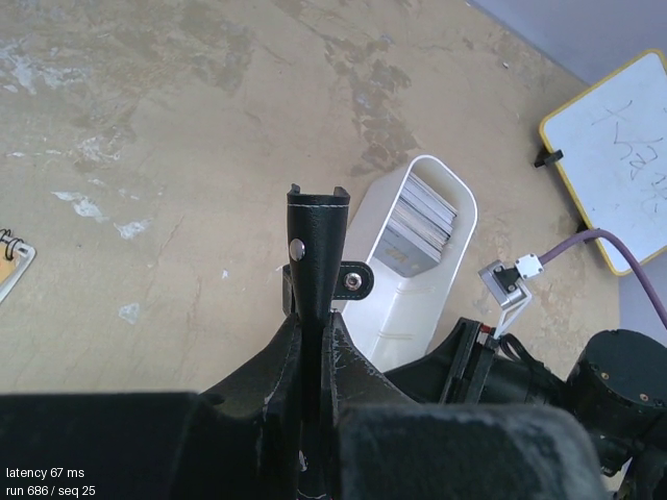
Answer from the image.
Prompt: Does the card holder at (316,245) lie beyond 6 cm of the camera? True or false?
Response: true

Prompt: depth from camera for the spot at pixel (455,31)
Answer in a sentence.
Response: The spot at pixel (455,31) sits about 58.9 cm away.

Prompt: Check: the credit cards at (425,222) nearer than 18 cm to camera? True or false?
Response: false

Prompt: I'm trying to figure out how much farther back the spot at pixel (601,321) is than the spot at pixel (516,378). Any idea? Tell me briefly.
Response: Estimated 35.5 cm.

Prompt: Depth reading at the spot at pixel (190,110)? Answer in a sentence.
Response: I'd estimate 38.0 cm.

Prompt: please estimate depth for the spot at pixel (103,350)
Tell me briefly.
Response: Depth: 32.1 cm.

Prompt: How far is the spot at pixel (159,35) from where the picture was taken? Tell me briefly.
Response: Close to 37.5 cm.

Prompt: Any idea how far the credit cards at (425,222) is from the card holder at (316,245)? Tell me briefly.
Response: Approximately 32.3 cm.

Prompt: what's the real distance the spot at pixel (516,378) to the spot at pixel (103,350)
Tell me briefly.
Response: Straight line: 33.3 cm.

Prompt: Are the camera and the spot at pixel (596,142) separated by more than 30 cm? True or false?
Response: true

